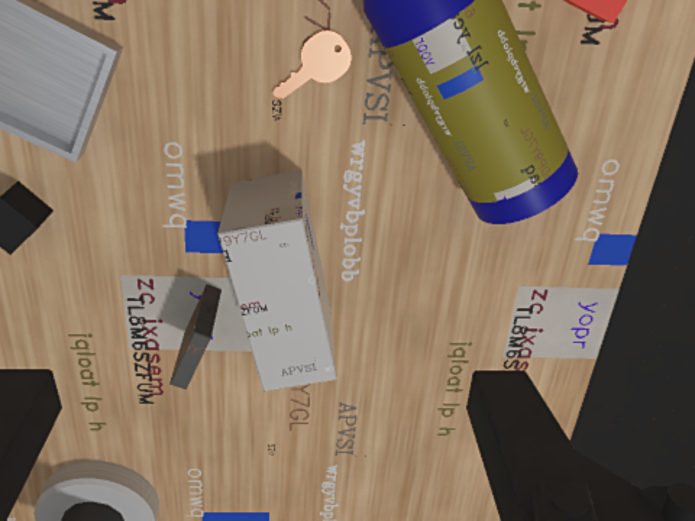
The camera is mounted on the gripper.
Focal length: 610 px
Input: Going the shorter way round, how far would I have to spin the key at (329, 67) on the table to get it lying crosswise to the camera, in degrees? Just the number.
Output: 34
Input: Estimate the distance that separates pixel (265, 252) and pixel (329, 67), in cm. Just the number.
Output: 10.8
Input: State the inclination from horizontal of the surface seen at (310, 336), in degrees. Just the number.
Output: 0
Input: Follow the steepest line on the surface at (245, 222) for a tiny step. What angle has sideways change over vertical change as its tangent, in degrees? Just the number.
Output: 1
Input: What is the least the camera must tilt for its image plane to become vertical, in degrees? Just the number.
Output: 62
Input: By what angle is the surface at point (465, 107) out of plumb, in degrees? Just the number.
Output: 69
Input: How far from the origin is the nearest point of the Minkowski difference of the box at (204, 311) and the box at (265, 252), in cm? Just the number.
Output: 2.4
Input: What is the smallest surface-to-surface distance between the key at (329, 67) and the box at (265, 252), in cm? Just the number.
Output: 4.3
